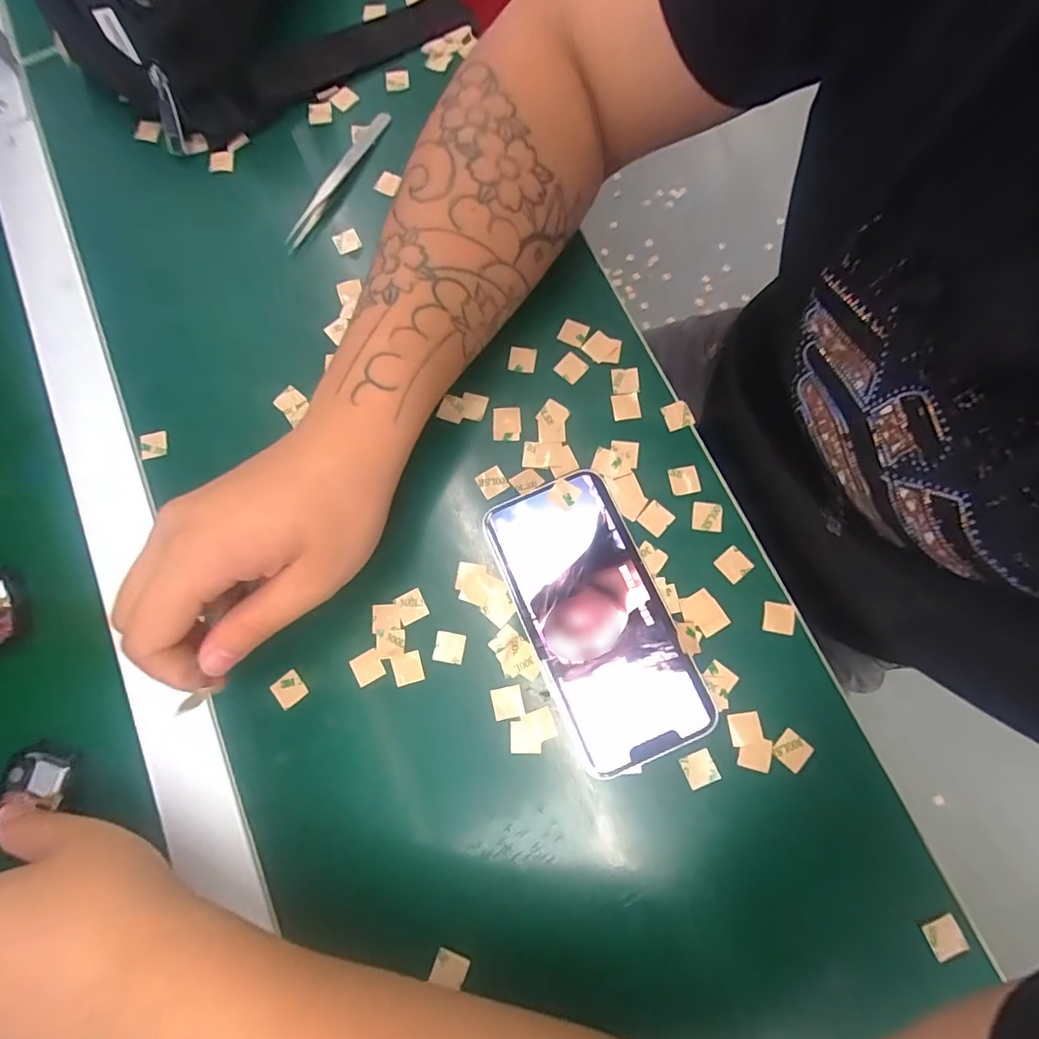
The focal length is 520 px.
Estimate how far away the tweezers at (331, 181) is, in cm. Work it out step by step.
Opposite edges: (385, 113), (287, 248)
Physical size across the line of sight ≈ 10.7 cm
Apparent size = √((385 - 287)² + (248 - 113)²) = 167 px
Depth = focal length · physical size / apparent size = 520 · 10.7 / 167 = 33.3 cm
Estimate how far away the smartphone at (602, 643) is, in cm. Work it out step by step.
Opposite edges: (535, 490), (662, 757)
Physical size across the line of sight ≈ 15.2 cm
Apparent size = √((662 - 535)² + (757 - 490)²) = 296 px
Depth = focal length · physical size / apparent size = 520 · 15.2 / 296 = 26.7 cm
